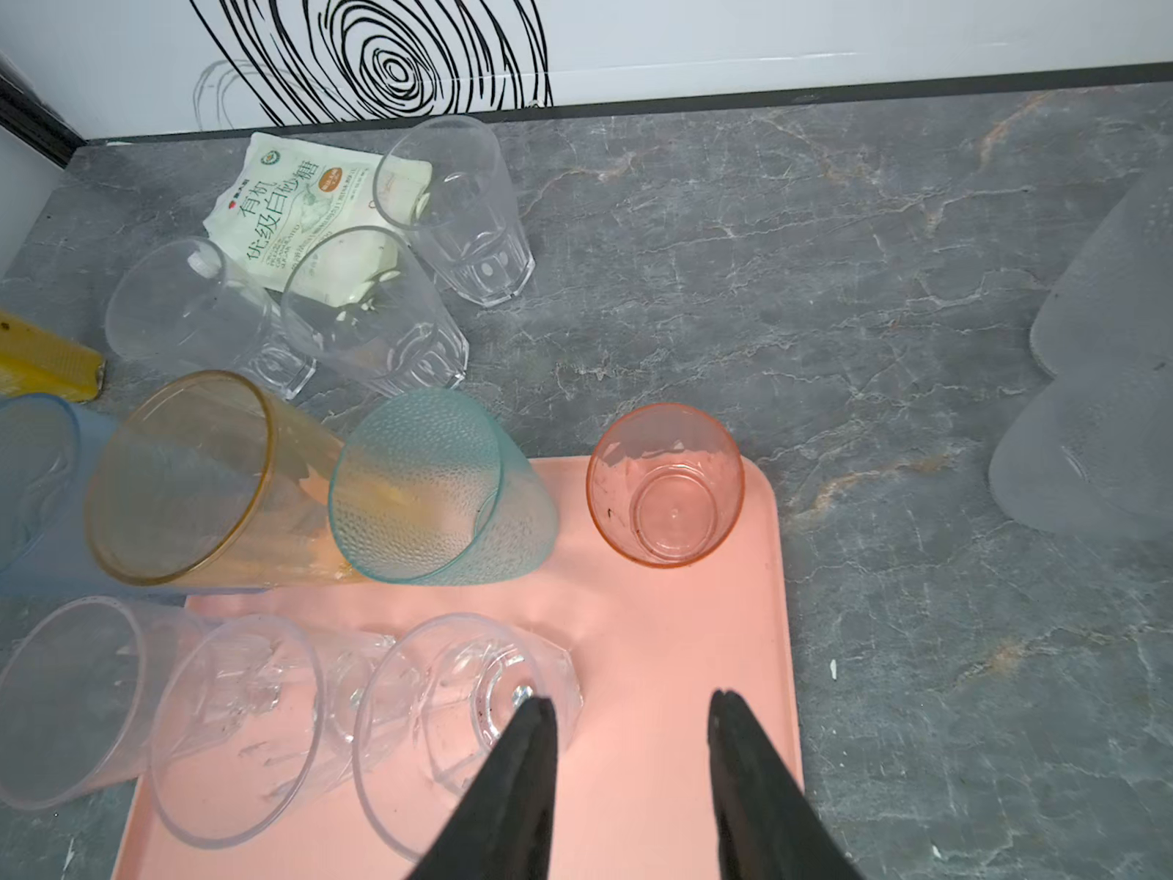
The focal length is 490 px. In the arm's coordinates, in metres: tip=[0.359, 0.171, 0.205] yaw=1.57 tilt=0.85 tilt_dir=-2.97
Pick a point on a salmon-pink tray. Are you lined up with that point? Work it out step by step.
Salmon-pink tray: at (667, 633)
Spot straight below the gripper: (692, 667)
Gap right in the picture ≈ -0.013 m
Gap up in the picture ≈ 0.016 m
Picture right, in the arm's axes = (cos(yaw), sin(yaw)) = (cos(1.57), sin(1.57)) = (0.001, 1.000)
Picture up, in the arm's axes = (-sin(yaw), cos(yaw)) = (-1.000, 0.001)
Move = gap right × picture right + gap up × picture up = -0.013 × (0.001, 1.000) + 0.016 × (-1.000, 0.001) = (-0.016, -0.013) m
Goal = tip + move = (0.359, 0.171) + (-0.016, -0.013) = (0.343, 0.158) m
Length of the move = √((-0.016)² + (-0.013)²) = 0.021 m
Lined up (within 0.02 m)? 0.021 ≥ 0.02, so no
